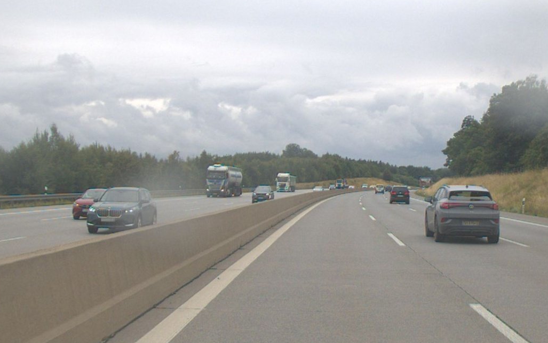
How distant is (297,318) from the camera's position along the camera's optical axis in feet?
32.8

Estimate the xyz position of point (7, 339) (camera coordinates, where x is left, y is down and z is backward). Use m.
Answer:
(1.85, 1.12, -6.17)

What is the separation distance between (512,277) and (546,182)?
66.0m

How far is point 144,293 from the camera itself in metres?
10.3

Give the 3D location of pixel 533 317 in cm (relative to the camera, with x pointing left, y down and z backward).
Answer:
(-316, 169, -1027)

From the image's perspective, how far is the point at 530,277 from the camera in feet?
48.9

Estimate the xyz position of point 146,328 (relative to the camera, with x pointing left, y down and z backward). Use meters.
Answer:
(1.35, 1.59, -9.32)

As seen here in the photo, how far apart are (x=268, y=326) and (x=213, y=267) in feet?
21.0

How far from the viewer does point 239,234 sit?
21.3 meters

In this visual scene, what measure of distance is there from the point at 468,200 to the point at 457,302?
1129cm

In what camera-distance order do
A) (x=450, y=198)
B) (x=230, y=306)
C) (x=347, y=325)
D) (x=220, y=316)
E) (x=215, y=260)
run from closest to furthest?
(x=347, y=325) → (x=220, y=316) → (x=230, y=306) → (x=215, y=260) → (x=450, y=198)

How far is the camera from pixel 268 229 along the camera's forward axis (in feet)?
95.7

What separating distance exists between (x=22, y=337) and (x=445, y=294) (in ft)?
24.3

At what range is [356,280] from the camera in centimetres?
1423

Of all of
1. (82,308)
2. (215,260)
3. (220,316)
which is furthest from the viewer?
(215,260)

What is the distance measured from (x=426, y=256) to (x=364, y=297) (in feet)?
24.5

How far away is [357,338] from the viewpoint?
340 inches

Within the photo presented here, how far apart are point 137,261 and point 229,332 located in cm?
188

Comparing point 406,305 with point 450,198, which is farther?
point 450,198

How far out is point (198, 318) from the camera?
9942 mm

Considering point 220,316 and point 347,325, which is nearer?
point 347,325

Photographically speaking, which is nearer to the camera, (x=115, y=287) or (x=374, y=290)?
(x=115, y=287)

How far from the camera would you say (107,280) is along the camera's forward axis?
353 inches
